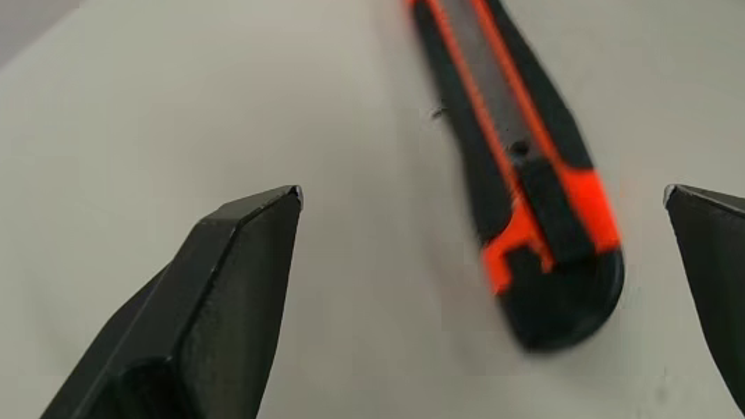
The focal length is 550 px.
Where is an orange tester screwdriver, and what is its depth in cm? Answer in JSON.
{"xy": [542, 213], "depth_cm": 15.2}
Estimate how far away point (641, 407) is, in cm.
14.2
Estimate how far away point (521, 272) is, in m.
0.150
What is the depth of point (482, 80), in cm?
17.8
